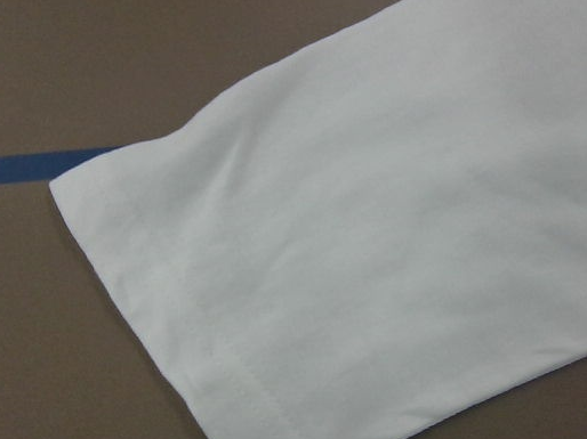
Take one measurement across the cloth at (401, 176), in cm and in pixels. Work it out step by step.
Actual size ≈ 14.2 cm
Edge pixels: (329, 37), (512, 387)
Apparent size = √((512 − 329)² + (387 − 37)²) = 395 px
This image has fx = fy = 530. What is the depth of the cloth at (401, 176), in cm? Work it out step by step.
Distance from the camera = focal length × actual size ÷ apparent size = 530 × 14.2 ÷ 395 = 19.1 cm
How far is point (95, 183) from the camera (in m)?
0.18
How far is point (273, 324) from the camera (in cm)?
17.4
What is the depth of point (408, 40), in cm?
20.4
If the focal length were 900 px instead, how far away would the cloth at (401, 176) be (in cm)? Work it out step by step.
Distance from the camera = focal length × actual size ÷ apparent size = 900 × 14.2 ÷ 395 = 32.4 cm
